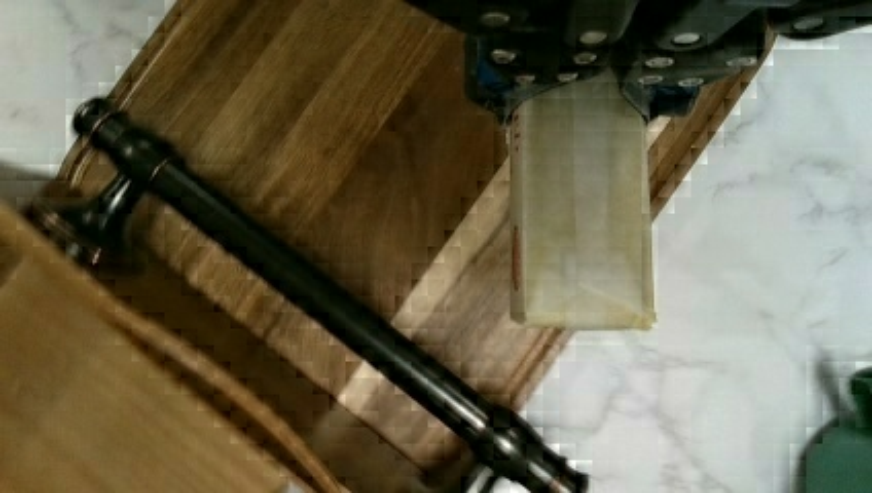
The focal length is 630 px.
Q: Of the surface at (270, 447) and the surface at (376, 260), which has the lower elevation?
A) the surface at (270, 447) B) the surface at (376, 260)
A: B)
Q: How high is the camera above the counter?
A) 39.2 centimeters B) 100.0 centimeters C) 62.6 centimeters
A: A)
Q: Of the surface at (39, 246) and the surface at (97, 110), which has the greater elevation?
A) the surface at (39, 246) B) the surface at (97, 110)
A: A)
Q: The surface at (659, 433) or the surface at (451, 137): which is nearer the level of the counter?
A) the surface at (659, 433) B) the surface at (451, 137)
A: A)
